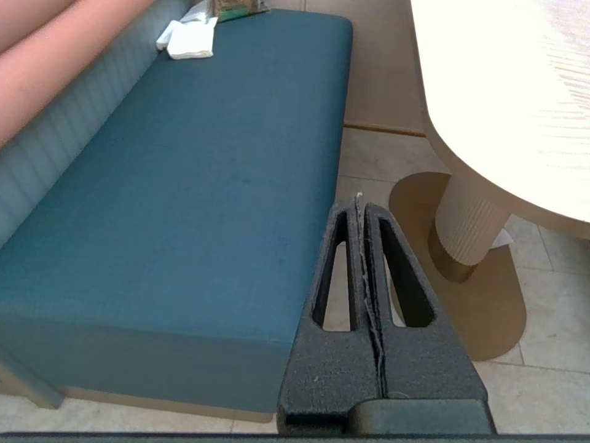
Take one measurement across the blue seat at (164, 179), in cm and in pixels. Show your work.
True size ≈ 82.5 cm
Endpoints: (107, 391), (197, 60)
Apparent size = √((197 - 107)² + (391 - 60)²) = 343 px
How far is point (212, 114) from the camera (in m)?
0.919
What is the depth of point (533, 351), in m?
1.071
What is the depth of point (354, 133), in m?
1.685
